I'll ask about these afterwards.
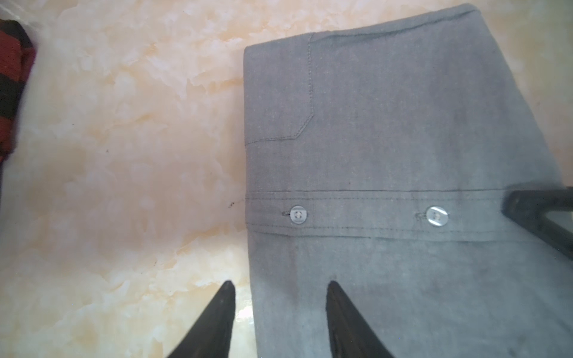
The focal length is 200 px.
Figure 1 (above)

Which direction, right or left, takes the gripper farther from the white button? left
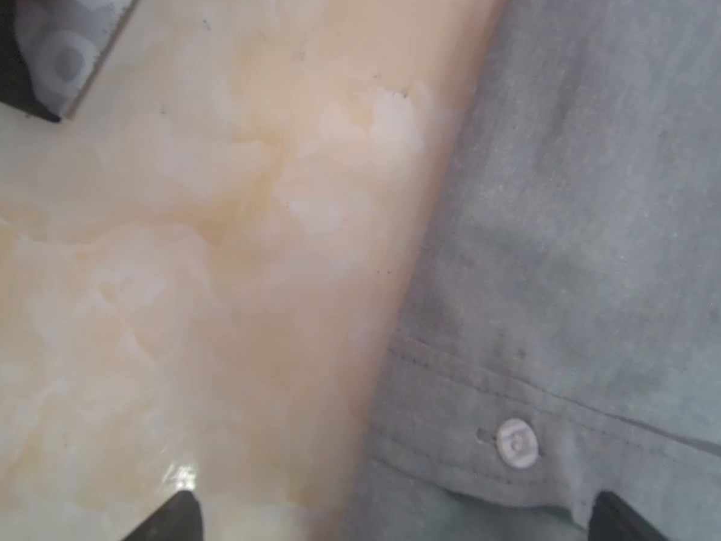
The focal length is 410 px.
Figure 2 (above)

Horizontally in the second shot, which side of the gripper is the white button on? right
